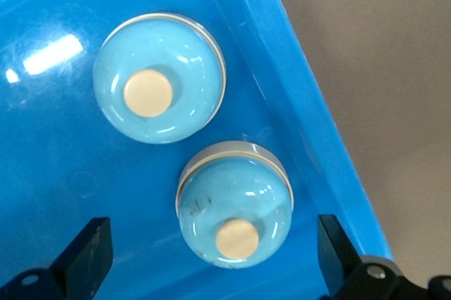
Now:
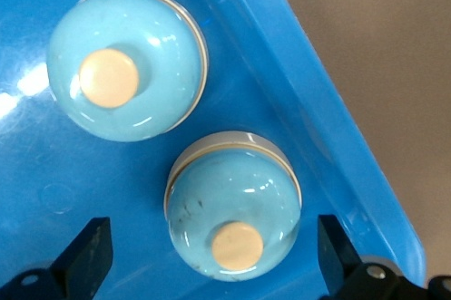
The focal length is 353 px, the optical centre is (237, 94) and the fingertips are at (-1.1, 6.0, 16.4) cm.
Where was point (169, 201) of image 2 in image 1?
[181, 195]
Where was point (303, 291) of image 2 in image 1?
[288, 283]
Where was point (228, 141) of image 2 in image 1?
[236, 150]
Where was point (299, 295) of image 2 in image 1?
[283, 286]
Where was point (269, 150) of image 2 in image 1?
[269, 159]
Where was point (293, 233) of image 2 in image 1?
[284, 232]
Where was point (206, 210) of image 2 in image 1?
[214, 207]
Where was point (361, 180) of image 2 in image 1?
[344, 192]
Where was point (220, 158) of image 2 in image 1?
[229, 164]
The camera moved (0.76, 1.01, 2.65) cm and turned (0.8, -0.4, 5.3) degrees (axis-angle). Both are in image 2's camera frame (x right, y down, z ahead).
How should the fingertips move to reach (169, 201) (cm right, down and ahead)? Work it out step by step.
Same point in image 1: (181, 195)
Lens distortion: small
With the camera's turn undone = (181, 195) rotated by (-0.8, 0.4, -5.3) degrees = (193, 205)
Parallax in x = 193 - 169 = 24 px
Pixels from centre = 193 - 237 = -44 px
Depth = (focal length * move right - pixels from centre * move ahead) / parallax = (353 * 0.76 - (-44) * 2.65) / 24 = (268.28 - (-116.6)) / 24 = 384.88 / 24 = 16.0 cm
Right of the camera = (x - centre x) * depth / focal length = (169 - 237) * 16.0 / 353 = -3.1 cm
Down from the camera = (y - centre y) * depth / focal length = (201 - 94) * 16.0 / 353 = 4.8 cm
From the fingertips = (right, down, depth) - fingertips = (-3.1, 4.8, 16.0) - (-1.1, 6.0, 16.4) = (-2.0, -1.2, -0.4) cm
Would the fingertips close on that exact spot? maybe
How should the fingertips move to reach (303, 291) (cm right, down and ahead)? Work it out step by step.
Same point in image 1: (288, 283)
Lens distortion: small
With the camera's turn undone = (288, 283) rotated by (-0.8, 0.4, -5.3) degrees = (309, 284)
Parallax in y = 284 - 291 = -7 px, too small to triangulate
Estimated depth ~ 18.2 cm
Right of the camera ~ 3.5 cm
Down from the camera ~ 10.3 cm
From the fingertips = (right, down, depth) - fingertips = (3.5, 10.3, 18.2) - (-1.1, 6.0, 16.4) = (4.6, 4.3, 1.8) cm
Would the fingertips close on that exact spot? no
